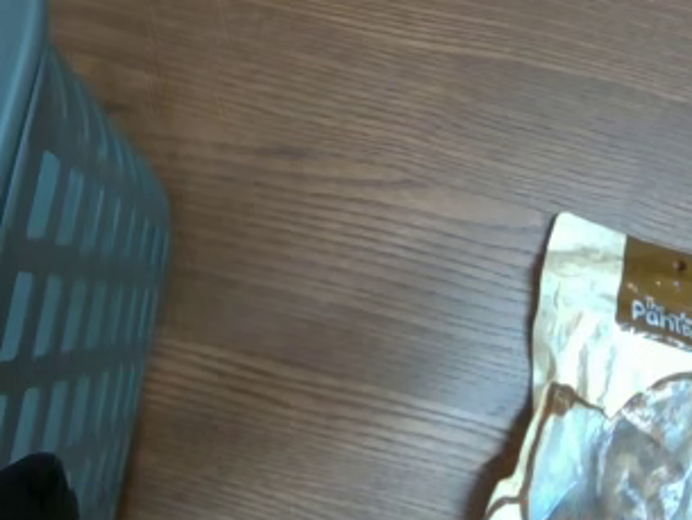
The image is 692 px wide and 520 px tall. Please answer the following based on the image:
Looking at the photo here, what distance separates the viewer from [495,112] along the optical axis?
0.438 meters

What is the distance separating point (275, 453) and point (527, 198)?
20.7 centimetres

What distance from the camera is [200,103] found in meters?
0.452

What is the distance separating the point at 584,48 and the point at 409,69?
4.29 inches

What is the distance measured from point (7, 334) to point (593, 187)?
0.325 metres

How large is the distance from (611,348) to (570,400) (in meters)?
0.037

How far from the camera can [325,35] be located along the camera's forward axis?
45.0 centimetres

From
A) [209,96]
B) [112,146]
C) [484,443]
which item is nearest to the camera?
[112,146]

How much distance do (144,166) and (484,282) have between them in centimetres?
19.7

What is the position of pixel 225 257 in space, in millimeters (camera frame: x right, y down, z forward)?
(-68, -2, 442)

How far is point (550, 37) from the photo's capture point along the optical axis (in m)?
0.440

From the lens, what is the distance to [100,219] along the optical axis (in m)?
0.296

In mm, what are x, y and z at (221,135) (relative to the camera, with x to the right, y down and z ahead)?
(-73, -74, 449)

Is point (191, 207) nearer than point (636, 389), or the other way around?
point (636, 389)

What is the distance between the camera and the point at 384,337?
431mm

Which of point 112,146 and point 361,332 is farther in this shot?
point 361,332

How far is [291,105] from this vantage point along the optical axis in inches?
17.62

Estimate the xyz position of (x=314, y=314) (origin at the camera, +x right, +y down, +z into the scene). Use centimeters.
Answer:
(-1.7, 3.1, 43.5)

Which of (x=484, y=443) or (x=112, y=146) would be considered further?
(x=484, y=443)

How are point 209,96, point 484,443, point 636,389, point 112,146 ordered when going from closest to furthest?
point 112,146
point 636,389
point 484,443
point 209,96

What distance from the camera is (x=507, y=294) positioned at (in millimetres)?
427

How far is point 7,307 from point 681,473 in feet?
1.111

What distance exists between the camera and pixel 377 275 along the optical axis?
0.434 metres
